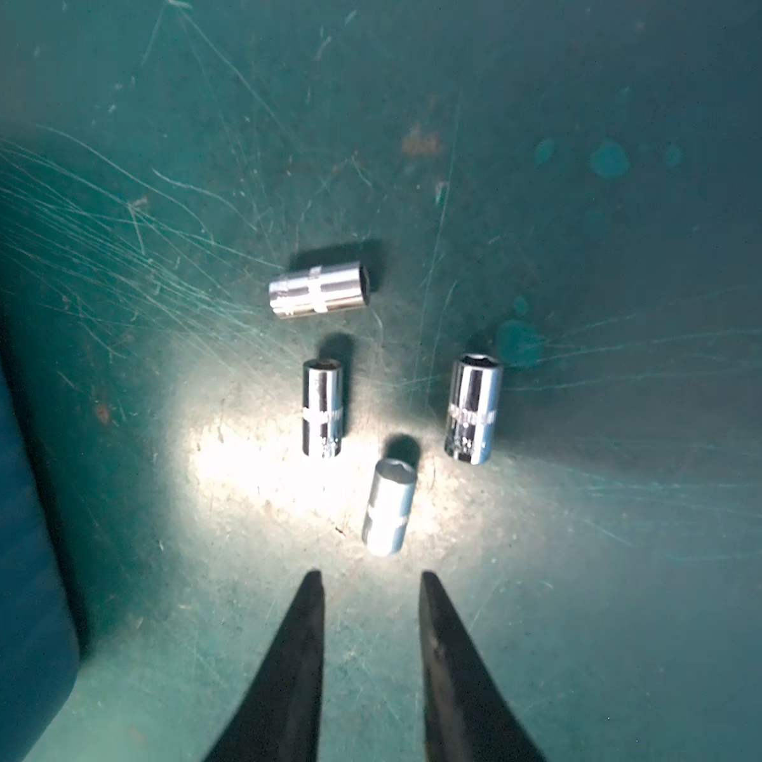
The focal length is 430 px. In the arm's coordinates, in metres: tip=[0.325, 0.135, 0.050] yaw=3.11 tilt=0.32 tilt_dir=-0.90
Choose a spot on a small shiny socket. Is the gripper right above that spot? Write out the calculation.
Small shiny socket: at (392, 487)
Where the gripper would land: (383, 531)
Error right in the image: about 0.003 m
Error up in the image: about 0.013 m
Image right, in the arm's axes = (cos(yaw), sin(yaw)) = (cos(3.11), sin(3.11)) = (-1.000, 0.032)
Image up, in the arm's axes = (-sin(yaw), cos(yaw)) = (-0.032, -1.000)
Move = error right * image right + error up * image up = 0.003 * (-1.000, 0.032) + 0.013 * (-0.032, -1.000) = (-0.003, -0.013) m
Target = tip + move = (0.325, 0.135) + (-0.003, -0.013) = (0.322, 0.122) m
Length of the move = sqrt((-0.003)^2 + (-0.013)^2) = 0.013 m
Lined up (within 0.02 m)? 0.013 < 0.02, so yes
